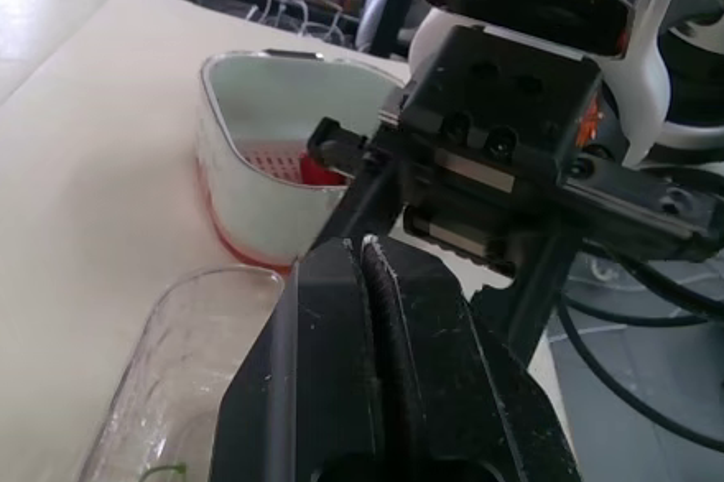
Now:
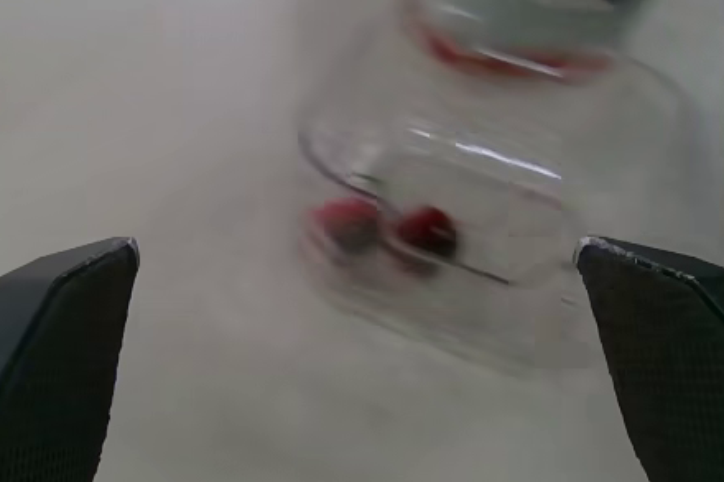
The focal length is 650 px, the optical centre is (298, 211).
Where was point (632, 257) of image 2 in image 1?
on the gripper
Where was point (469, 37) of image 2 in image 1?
[266, 248]
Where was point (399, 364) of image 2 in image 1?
out of view
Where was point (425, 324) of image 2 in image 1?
out of view
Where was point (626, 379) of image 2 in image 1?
on the gripper
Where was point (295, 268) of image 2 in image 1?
out of view
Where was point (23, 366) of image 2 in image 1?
on the gripper
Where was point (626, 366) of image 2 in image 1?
on the gripper
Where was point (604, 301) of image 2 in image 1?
on the gripper
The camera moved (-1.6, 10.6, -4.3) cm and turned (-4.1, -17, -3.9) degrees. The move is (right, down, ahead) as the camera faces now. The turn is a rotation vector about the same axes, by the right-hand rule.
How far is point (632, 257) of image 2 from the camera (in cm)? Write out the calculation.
In image 1: it moves with the camera, so can't triangulate
Depth by eye ~ 8.5 cm
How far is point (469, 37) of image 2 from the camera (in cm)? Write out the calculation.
In image 1: (266, 248)
Lens distortion: small
Corrected for the turn = (266, 248) rotated by (4.1, 17, 3.9) degrees = (461, 206)
Parallax in y = 206 - 37 = 169 px
Pixels from centre = 206 - 211 = -5 px
Depth = (focal length * move down - pixels from centre * move ahead) / parallax = (650 * 10.6 - (-5) * (-4.3)) / 169 = (6890 - 21.5) / 169 = 6868.5 / 169 = 40.6 cm
